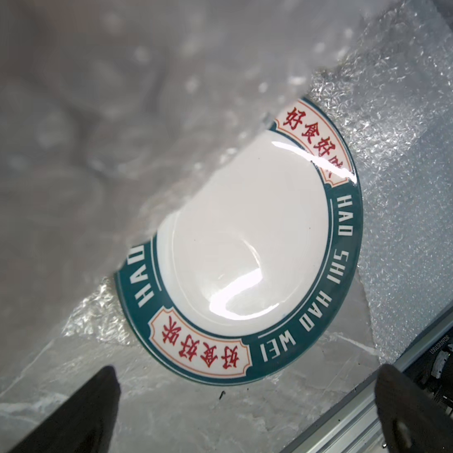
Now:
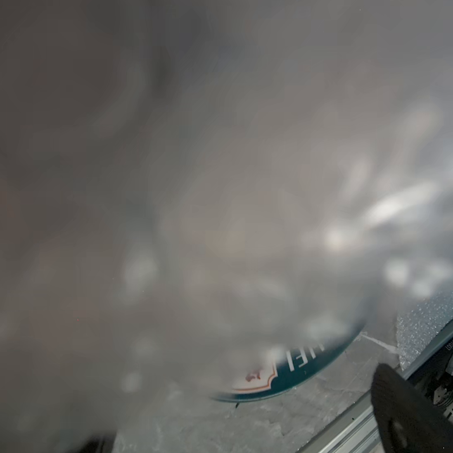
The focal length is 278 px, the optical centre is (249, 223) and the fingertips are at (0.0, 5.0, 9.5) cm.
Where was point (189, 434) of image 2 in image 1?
[178, 421]
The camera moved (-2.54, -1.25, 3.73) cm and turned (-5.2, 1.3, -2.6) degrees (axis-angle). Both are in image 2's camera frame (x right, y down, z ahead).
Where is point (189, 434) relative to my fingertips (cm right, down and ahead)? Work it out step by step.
In image 1: (178, 421)
Lens distortion: small
Corrected for the turn = (178, 421) rotated by (5.2, -1.3, 2.6) degrees = (168, 383)
Disparity in y = 383 - 434 = -51 px
Pixels from centre = 383 - 223 = 160 px
Depth = (focal length * move down - pixels from centre * move ahead) / disparity = (278 * (-1.25) - 160 * 3.73) / (-51) = (-347.5 - 596.8) / (-51) = -944.3 / (-51) = 18.5 cm
Right of the camera ≈ -4.0 cm
Down from the camera ≈ 13.2 cm
From the fingertips = (right, down, depth) - fingertips = (-4.0, 13.2, 18.5) - (0.0, 5.0, 9.5) = (-4.0, 8.2, 9.0) cm
Between the fingers? no
